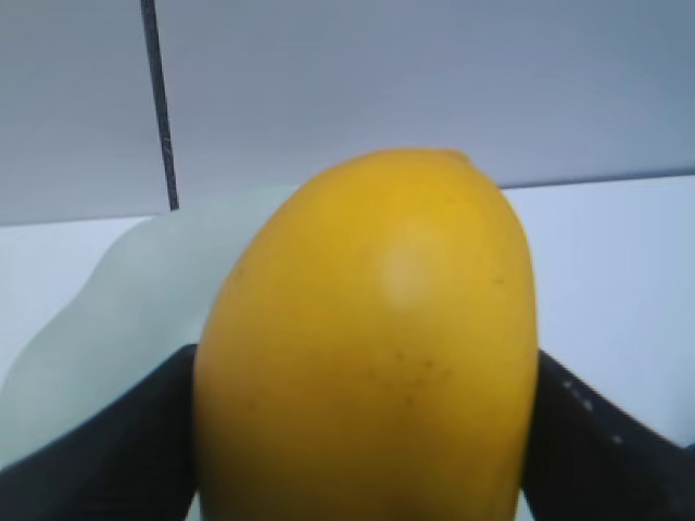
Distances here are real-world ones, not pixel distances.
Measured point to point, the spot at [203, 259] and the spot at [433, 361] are 7.7 inches apart.
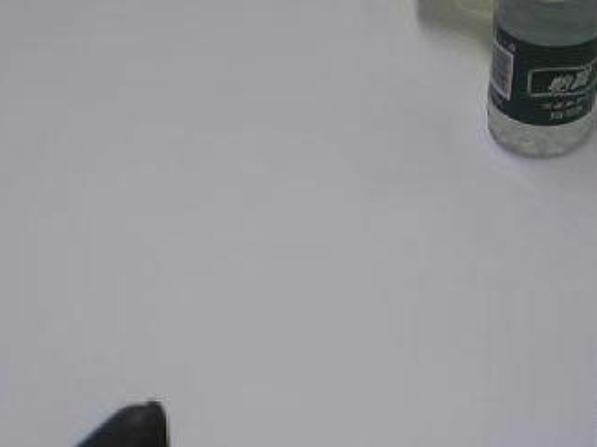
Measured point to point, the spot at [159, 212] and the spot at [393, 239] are 5.1 inches apart.
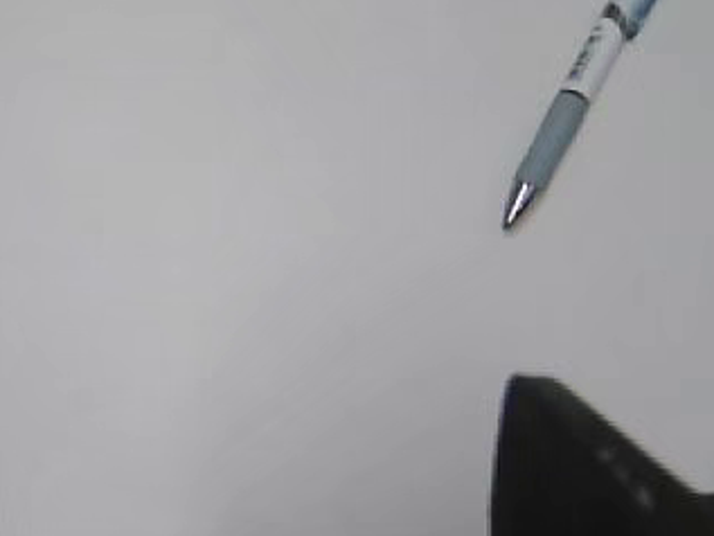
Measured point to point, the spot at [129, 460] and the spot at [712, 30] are 10.2 inches apart.
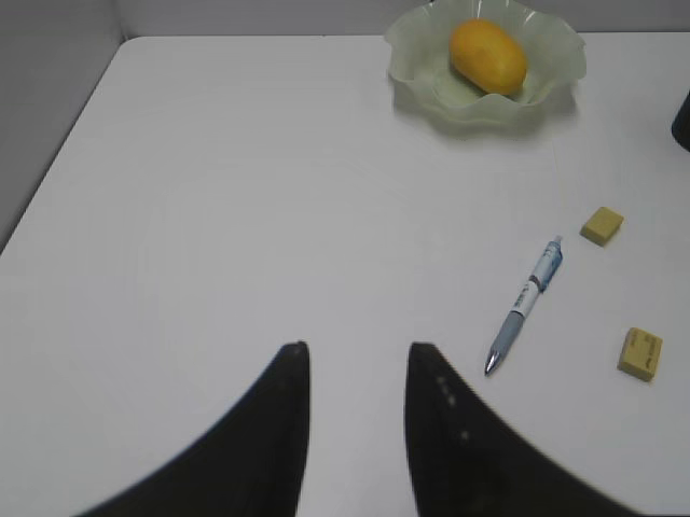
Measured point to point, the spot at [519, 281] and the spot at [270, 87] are 14.3 inches apart.
